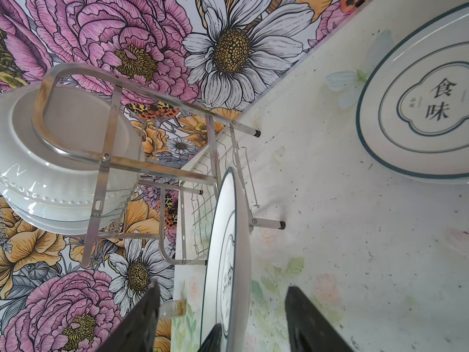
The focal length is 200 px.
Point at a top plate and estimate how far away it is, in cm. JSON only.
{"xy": [436, 110], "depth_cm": 23.5}
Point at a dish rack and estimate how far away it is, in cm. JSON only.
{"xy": [201, 178], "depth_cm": 34.4}
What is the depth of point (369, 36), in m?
0.332
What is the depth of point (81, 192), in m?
0.267
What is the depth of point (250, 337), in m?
0.436
